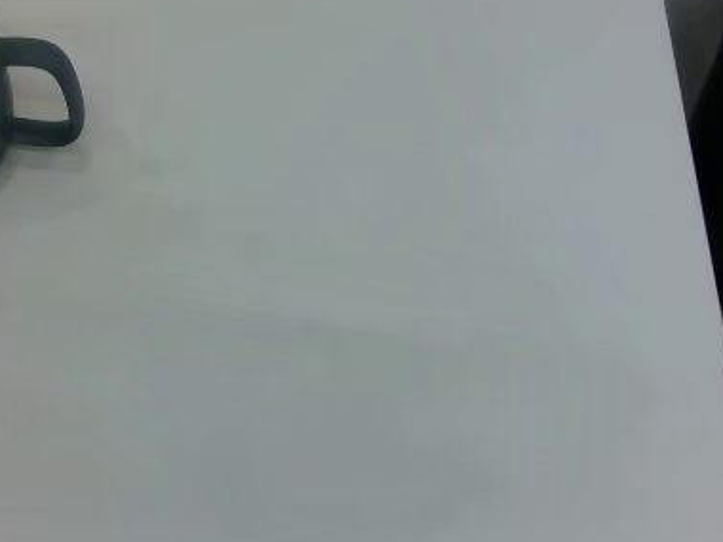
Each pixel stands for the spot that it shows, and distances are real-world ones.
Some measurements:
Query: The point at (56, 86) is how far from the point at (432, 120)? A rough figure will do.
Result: 205 mm
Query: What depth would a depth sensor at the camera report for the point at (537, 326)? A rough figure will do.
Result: 584 mm
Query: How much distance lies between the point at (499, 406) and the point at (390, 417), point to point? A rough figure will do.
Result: 54 mm
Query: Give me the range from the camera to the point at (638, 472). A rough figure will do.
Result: 547 mm
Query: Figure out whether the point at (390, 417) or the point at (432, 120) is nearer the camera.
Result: the point at (390, 417)
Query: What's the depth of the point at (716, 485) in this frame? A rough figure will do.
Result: 551 mm
